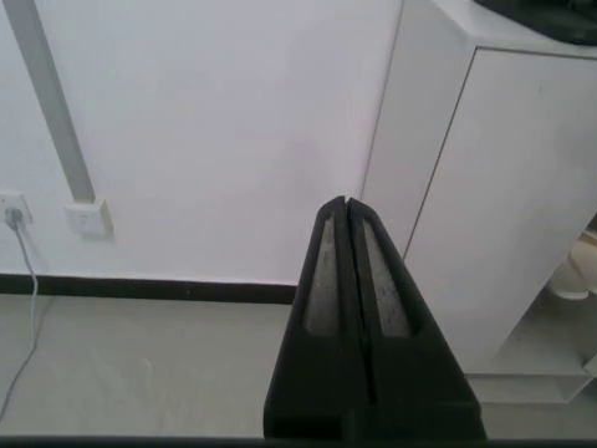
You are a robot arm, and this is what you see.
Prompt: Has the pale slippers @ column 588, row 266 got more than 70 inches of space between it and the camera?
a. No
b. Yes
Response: a.

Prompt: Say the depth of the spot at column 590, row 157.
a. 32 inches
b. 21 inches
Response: b.

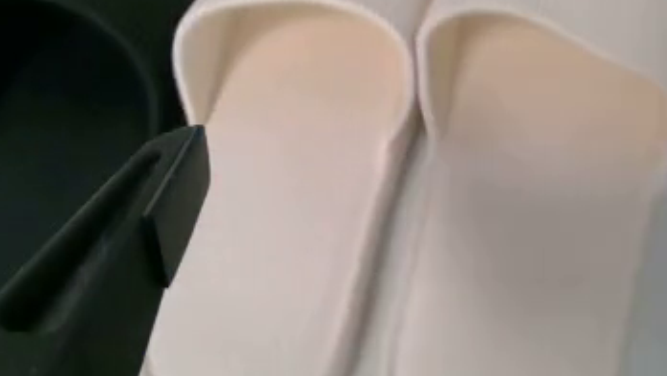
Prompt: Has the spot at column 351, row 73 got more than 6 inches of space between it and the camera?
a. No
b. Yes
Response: b.

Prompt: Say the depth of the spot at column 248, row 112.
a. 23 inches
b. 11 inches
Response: b.

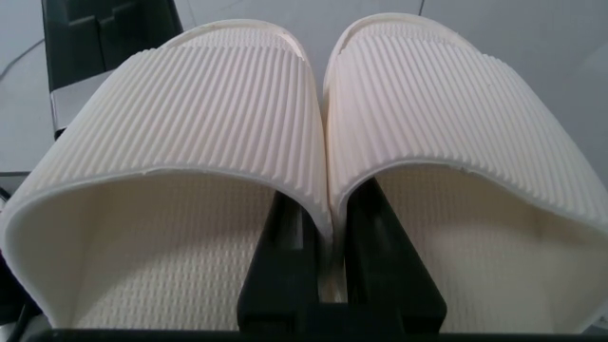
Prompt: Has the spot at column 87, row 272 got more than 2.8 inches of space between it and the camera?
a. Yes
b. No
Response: a.

